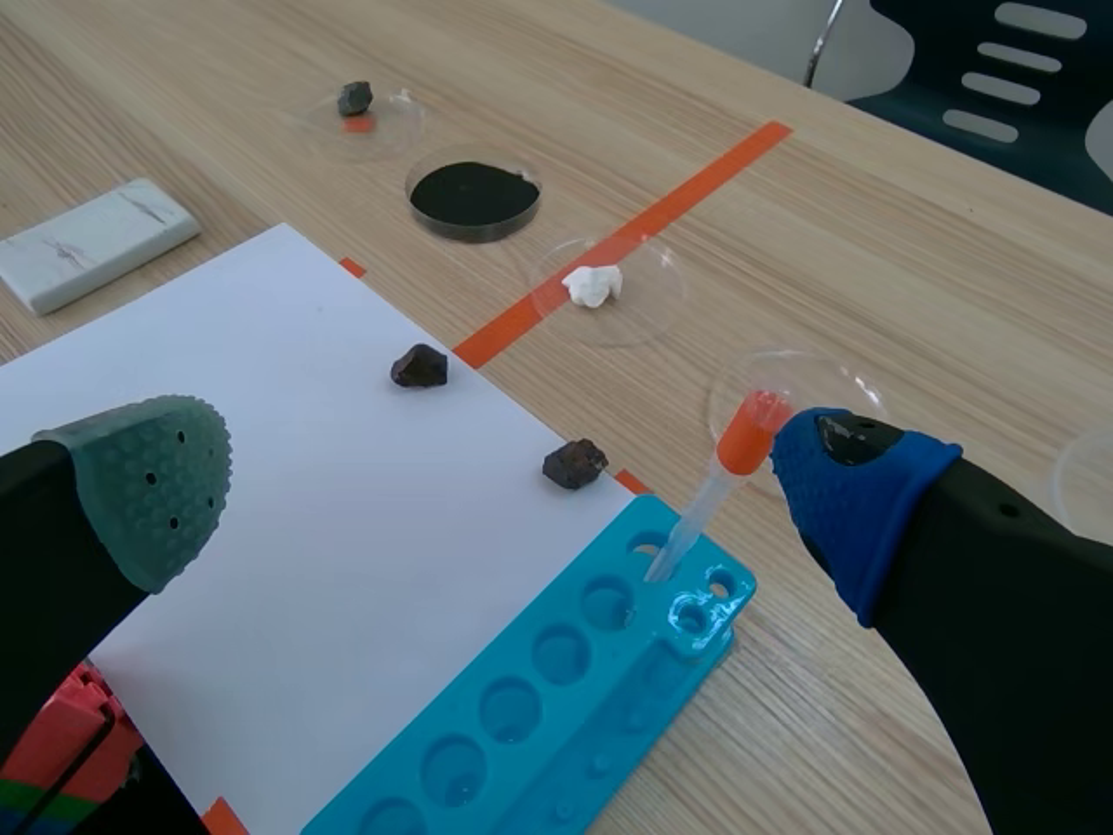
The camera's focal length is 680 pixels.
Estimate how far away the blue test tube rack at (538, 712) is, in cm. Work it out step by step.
Real size ≈ 6.8 cm
Edges: (478, 655), (615, 793)
Apparent size = √((615 − 478)² + (793 − 655)²) = 194 px
Distance from the camera = focal length × real size / apparent size = 680 × 6.8 / 194 = 23.8 cm
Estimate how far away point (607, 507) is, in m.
0.314
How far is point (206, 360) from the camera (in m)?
0.358
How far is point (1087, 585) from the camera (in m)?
0.062
